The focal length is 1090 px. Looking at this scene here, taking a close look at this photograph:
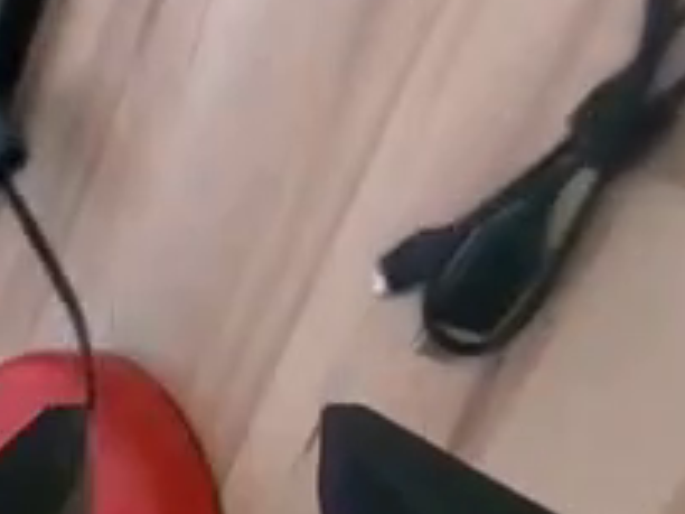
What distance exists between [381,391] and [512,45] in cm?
9.7

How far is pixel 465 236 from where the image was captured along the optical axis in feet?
0.94

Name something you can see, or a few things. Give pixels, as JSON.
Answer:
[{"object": "black cable", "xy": [575, 179]}]

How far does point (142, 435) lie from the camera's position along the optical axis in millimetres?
339

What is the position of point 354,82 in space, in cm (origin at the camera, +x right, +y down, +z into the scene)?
(0.2, -5.0, 32.2)

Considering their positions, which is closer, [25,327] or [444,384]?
[444,384]

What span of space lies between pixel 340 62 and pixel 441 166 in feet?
0.16

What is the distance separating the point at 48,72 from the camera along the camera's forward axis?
41.8cm

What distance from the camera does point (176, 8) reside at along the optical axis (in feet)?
1.22

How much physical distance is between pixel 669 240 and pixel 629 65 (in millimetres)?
40

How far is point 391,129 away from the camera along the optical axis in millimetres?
312

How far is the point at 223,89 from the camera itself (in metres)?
0.35

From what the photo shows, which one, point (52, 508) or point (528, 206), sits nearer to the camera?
point (52, 508)

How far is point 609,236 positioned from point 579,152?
0.02m

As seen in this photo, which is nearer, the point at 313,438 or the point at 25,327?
the point at 313,438

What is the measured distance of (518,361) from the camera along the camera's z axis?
28.2 cm

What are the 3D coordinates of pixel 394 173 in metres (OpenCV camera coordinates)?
(0.013, -0.023, 0.310)

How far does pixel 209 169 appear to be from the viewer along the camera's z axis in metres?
0.36
